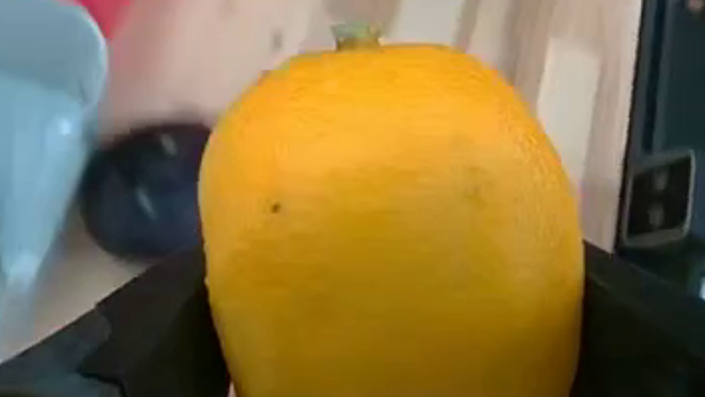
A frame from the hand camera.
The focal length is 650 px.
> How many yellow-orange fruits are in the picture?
There is one yellow-orange fruit.
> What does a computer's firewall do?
It filters network traffic to block unwanted connections.
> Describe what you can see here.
A yellow-orange fruit with a short green stem is held up close between black gripper fingers, with a blurry wooden surface, a dark rounded object and a pale blue item behind it.
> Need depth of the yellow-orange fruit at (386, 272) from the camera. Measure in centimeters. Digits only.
7.5
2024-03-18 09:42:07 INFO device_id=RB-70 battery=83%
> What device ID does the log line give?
RB-70
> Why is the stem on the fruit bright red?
The stem isn't red; it's a pale green.
